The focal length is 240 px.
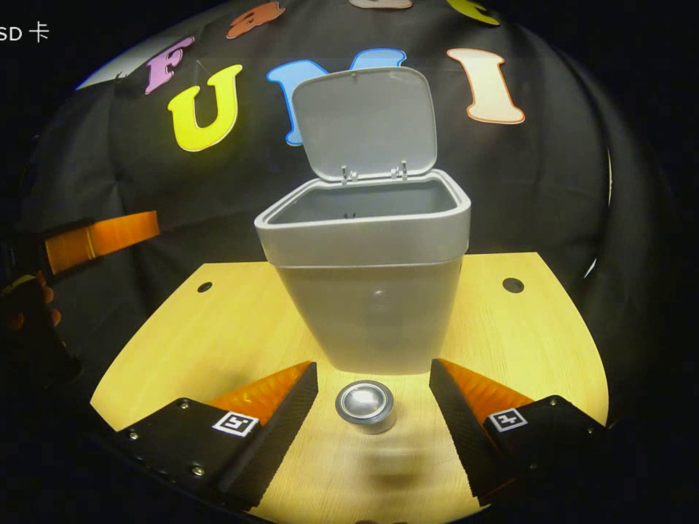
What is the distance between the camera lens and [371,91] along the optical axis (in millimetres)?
233

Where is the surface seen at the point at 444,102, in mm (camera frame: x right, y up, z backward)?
(210, 441, -400)

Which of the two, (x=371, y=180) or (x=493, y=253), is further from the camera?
(x=493, y=253)

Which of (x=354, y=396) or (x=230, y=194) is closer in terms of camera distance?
(x=354, y=396)

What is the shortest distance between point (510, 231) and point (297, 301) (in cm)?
62.0

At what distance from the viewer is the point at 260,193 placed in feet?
1.993

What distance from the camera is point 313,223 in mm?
185

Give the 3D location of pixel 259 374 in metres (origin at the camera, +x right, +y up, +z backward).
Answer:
(-0.169, -0.225, -0.355)

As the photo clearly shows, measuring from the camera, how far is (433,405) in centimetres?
26.3

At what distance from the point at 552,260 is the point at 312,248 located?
0.786 m

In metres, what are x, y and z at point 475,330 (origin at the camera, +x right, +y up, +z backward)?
(0.226, -0.141, -0.365)

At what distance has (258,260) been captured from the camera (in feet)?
2.461

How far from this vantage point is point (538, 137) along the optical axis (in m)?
0.380

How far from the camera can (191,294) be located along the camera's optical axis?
616 mm

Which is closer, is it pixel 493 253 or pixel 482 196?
pixel 482 196

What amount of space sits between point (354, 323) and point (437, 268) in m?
0.123

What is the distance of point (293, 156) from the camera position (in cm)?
53.9

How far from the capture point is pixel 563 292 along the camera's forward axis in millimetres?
374

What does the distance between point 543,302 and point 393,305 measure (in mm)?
405

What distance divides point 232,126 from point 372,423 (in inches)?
29.93

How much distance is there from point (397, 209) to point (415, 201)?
3.1 centimetres

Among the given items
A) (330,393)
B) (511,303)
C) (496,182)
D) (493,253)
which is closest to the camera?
(330,393)

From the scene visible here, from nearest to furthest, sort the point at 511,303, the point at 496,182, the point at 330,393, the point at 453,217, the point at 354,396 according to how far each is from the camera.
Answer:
the point at 453,217, the point at 354,396, the point at 330,393, the point at 511,303, the point at 496,182
